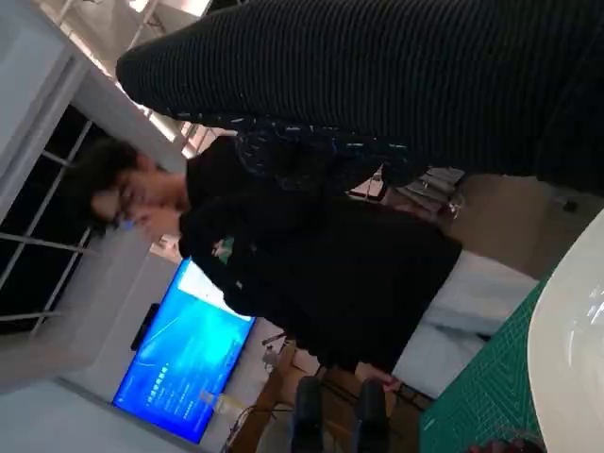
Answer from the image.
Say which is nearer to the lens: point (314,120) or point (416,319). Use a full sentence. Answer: In this photo, of point (314,120) and point (416,319), the one closer to the camera is point (314,120).
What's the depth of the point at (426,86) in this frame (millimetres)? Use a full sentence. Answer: The distance between the camera and the point at (426,86) comes out to 69 mm.
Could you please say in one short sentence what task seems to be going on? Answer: No clear task is under way, though the gripper may be waiting to work at the green surface.
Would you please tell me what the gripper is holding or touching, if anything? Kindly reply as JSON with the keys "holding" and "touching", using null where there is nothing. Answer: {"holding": null, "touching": null}
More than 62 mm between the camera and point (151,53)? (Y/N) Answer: Y
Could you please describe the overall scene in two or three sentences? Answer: The view is tilted sideways and shows an indoor room where a person in a black top and light trousers is standing with a hand raised to their face. Behind them is a lit screen with a blue display, and part of a white, rounded object rests on a green patterned surface at the right. A dark, ribbed object fills much of the top of the view, and two dark gripper fingers reach in from the bottom.
